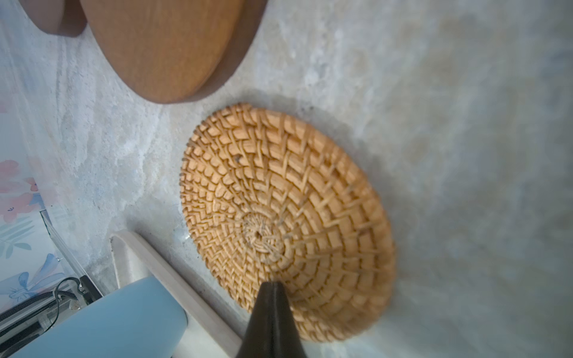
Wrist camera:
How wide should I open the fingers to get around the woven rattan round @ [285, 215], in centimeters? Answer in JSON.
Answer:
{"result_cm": 9.9}
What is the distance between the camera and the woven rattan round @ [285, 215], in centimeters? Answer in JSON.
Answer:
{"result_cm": 7.8}
